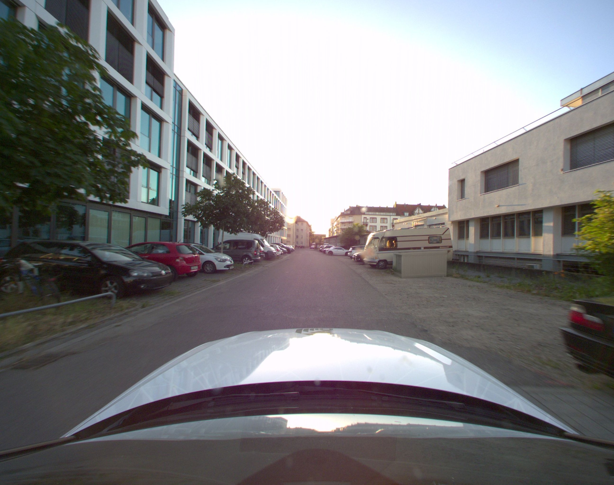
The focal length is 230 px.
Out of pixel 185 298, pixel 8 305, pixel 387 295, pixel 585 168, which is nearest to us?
pixel 8 305

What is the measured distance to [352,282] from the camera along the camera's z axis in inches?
374

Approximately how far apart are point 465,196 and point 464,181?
1.59 metres

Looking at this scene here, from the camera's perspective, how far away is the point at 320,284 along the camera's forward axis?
8928 millimetres

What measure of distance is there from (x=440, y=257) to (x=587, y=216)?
630 cm

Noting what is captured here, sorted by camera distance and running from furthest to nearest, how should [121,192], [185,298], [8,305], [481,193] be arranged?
1. [481,193]
2. [185,298]
3. [121,192]
4. [8,305]

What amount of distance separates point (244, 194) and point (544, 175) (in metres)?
17.6

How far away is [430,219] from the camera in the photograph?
24.3 metres

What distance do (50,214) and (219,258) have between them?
6.14 meters

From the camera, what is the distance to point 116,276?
604 cm

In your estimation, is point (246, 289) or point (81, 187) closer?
point (81, 187)

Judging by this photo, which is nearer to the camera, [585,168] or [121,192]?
[121,192]

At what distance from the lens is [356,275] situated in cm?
1145

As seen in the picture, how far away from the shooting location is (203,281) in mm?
9267

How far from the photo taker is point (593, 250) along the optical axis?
6.03 m

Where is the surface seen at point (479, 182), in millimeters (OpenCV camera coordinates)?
(12870, -4459, 17614)

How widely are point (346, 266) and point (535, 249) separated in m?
11.7

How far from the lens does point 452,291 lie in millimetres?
7805

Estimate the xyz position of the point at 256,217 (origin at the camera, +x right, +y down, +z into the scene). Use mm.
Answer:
(-3504, -1523, 14777)

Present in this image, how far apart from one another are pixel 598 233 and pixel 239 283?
11232 millimetres

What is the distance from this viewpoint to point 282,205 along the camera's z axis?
2772 inches

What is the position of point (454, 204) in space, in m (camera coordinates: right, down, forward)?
(12.61, -3.22, 20.16)

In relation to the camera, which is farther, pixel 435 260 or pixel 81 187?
pixel 435 260
